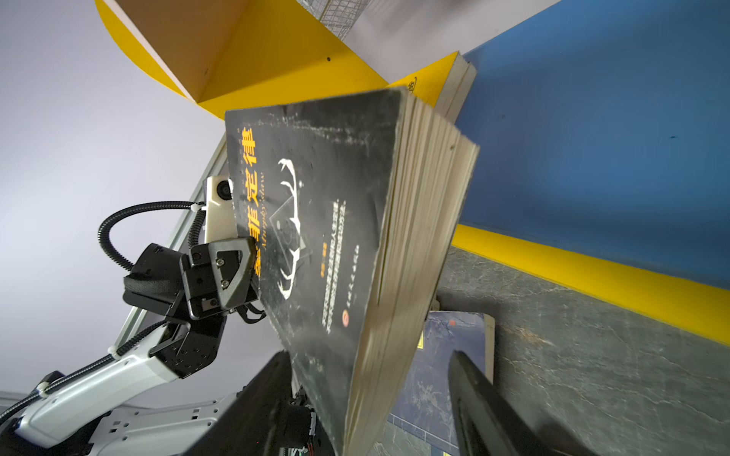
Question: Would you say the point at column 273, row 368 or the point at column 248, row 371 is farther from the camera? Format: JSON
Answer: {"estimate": "point at column 248, row 371"}

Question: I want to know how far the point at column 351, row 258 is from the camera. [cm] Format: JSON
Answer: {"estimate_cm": 9.2}

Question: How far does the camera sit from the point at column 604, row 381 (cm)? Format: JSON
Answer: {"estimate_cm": 20.9}

